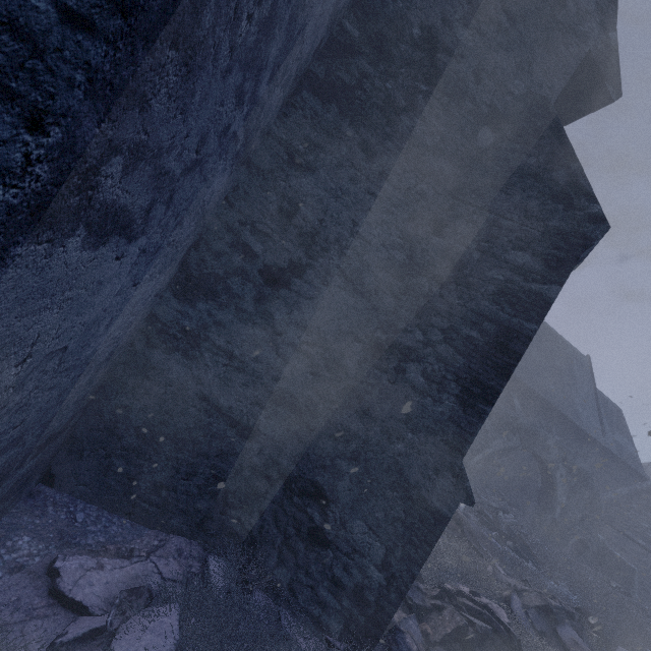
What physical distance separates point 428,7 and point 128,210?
388cm

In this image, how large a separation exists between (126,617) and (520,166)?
528 cm

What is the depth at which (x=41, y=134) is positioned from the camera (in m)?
0.80

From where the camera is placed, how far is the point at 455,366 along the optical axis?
3.24m

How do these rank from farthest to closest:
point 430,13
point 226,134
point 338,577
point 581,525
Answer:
1. point 581,525
2. point 430,13
3. point 338,577
4. point 226,134

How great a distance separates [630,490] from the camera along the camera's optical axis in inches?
857

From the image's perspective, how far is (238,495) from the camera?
3.53 metres

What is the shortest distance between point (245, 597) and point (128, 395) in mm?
2154

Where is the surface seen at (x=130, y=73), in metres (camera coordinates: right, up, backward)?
(-0.57, 0.74, -0.96)

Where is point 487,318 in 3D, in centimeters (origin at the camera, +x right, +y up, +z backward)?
(161, 7, -324)

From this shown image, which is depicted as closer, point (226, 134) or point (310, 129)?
point (226, 134)

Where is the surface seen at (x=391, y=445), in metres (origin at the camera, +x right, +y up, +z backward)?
(0.65, -1.19, -3.23)

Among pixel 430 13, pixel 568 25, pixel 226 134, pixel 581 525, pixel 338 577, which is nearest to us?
pixel 226 134

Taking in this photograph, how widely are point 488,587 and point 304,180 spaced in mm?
8295

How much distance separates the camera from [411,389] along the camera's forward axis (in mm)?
3309

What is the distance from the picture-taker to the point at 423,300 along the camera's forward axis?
3492mm

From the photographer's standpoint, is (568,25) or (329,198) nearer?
(329,198)

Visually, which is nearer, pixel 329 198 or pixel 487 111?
pixel 329 198

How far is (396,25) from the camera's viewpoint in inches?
130

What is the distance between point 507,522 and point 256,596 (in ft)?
47.9

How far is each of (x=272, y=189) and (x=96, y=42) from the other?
2.53m

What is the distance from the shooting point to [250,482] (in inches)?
139

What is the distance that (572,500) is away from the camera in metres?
16.9
